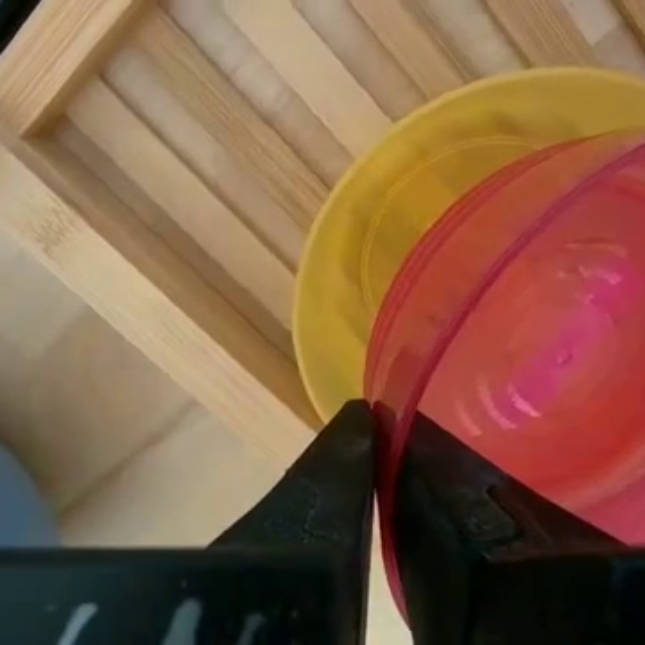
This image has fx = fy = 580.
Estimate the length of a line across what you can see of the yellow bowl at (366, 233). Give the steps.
Real size ≈ 9.8 cm
Opposite edges: (292, 332), (598, 70)
Apparent size = √((598 − 292)² + (332 − 70)²) = 403 px
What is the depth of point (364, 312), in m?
0.174
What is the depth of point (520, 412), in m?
0.139
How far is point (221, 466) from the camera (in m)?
0.221
